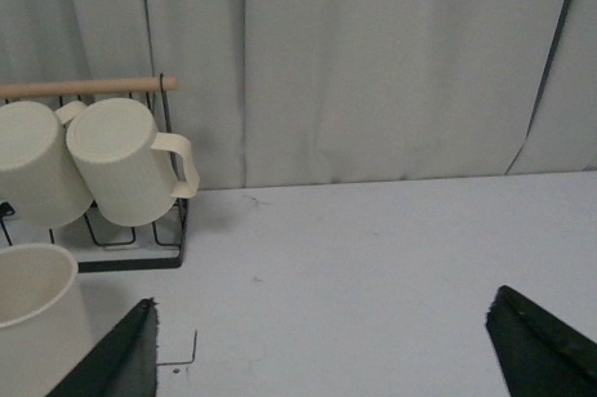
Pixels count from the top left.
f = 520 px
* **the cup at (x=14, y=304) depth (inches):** 17.0
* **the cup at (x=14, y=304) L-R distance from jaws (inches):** left by 8.5
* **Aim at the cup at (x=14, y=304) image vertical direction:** down
